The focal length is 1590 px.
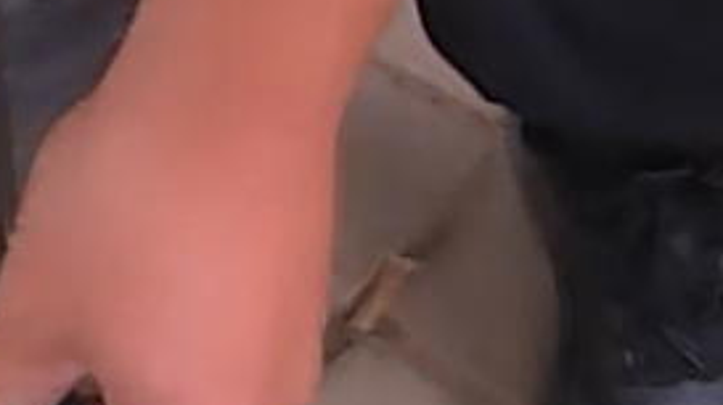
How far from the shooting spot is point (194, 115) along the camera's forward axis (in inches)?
12.27

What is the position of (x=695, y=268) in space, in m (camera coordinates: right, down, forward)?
(0.114, 0.023, 0.537)

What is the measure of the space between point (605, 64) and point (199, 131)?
8.57 inches

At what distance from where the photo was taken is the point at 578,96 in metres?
0.507

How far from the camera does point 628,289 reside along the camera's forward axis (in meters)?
0.537

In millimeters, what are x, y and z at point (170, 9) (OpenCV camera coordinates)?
(-36, -37, 308)

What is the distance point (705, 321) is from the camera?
53.9 cm

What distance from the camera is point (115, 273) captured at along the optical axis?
0.322m

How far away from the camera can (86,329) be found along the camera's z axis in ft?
1.078

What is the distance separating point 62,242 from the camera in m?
0.328

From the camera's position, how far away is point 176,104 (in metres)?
0.312

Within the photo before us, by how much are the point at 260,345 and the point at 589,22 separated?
0.669 ft

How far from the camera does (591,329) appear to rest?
1.804 feet

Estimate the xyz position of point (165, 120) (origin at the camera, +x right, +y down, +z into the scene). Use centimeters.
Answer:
(-3.8, -1.6, 31.3)
